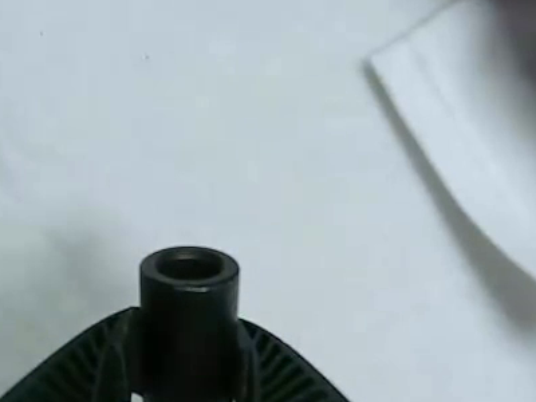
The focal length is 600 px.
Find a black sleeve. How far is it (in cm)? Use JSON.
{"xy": [189, 328], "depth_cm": 11.9}
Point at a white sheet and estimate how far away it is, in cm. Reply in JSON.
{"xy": [517, 153], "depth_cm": 15.8}
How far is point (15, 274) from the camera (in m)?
0.17
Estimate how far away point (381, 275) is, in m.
0.17
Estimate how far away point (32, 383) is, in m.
0.10
